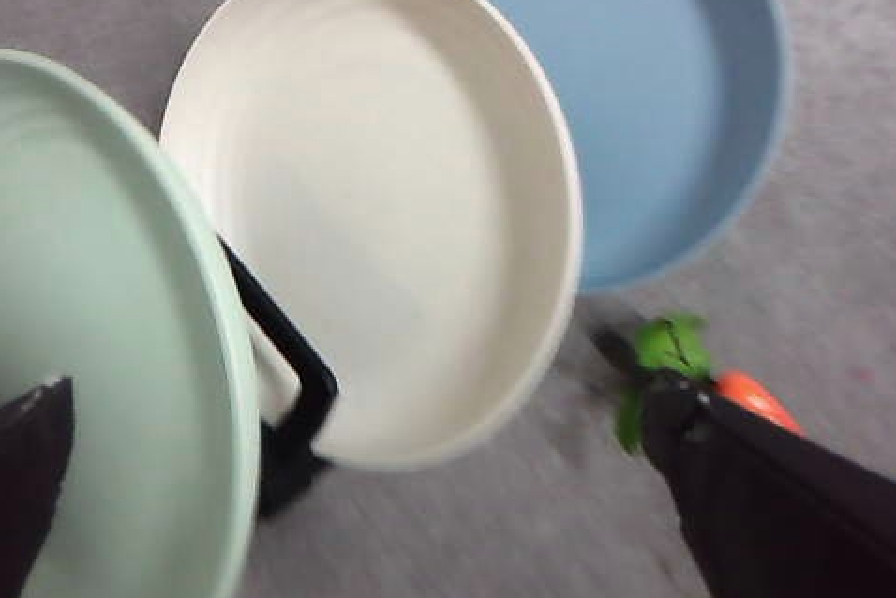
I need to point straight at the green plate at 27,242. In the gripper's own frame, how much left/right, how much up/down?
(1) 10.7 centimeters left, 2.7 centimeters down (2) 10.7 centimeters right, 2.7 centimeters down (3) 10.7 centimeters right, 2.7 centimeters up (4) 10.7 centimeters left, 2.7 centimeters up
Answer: 1
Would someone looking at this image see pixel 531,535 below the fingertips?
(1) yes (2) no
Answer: 1
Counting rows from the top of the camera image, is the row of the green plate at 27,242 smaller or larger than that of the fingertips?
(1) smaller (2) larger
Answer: 1
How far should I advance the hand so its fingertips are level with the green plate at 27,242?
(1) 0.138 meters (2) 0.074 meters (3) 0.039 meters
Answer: 1
